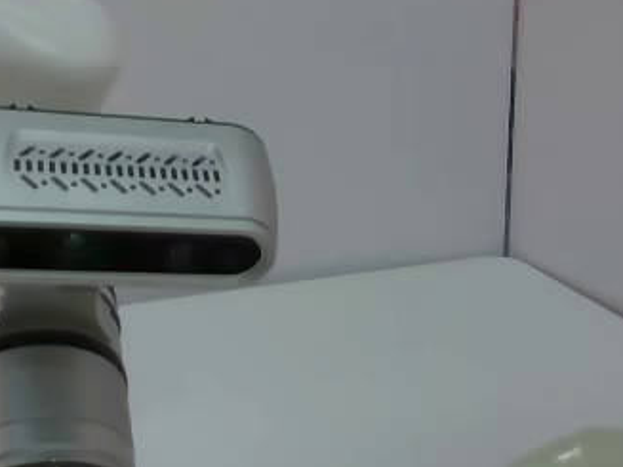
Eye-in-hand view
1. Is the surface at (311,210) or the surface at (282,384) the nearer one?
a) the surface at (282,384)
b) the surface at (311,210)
a
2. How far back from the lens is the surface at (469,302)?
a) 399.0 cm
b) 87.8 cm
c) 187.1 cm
b
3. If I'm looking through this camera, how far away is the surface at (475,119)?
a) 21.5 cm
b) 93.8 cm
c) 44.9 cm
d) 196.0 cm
b
